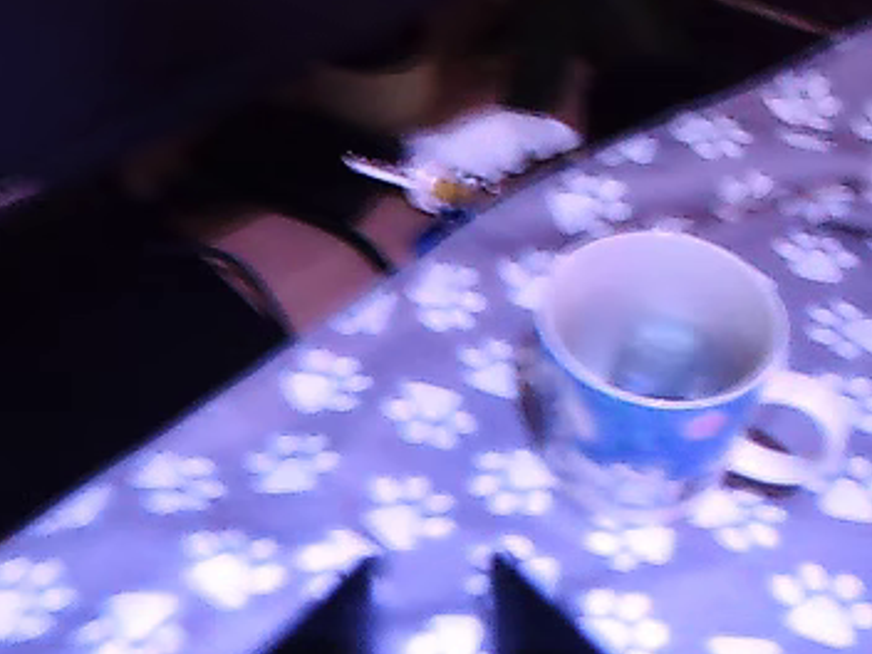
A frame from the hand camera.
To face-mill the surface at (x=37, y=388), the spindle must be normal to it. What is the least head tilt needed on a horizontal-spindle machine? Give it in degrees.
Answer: 89
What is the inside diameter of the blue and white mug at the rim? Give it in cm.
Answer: 7.8
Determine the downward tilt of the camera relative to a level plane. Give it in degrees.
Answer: 49
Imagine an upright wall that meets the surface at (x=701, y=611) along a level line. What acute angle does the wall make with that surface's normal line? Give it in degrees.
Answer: 0
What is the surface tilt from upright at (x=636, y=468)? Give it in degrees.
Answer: 3
